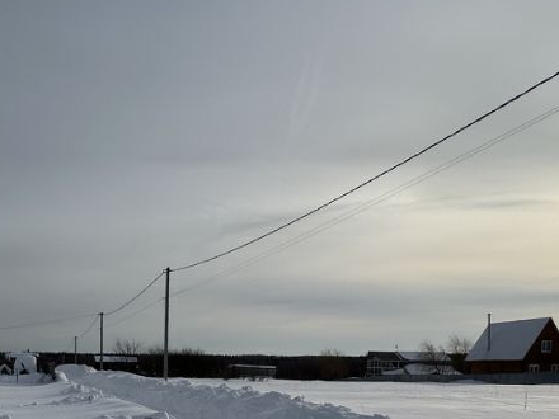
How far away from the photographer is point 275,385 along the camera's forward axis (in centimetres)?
4115

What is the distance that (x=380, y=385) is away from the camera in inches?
1862

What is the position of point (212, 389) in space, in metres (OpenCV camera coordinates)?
(-1.98, 5.11, 20.61)

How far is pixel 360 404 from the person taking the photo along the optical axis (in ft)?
85.7

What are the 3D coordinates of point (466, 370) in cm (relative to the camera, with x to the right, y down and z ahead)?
(1737, 1550, 7292)

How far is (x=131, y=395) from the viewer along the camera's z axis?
26482 millimetres

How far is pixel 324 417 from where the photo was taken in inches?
560

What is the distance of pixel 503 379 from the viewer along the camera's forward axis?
6018cm

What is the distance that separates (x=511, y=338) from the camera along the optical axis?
227 ft

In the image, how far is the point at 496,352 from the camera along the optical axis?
6921 cm

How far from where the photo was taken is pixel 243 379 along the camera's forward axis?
169 feet
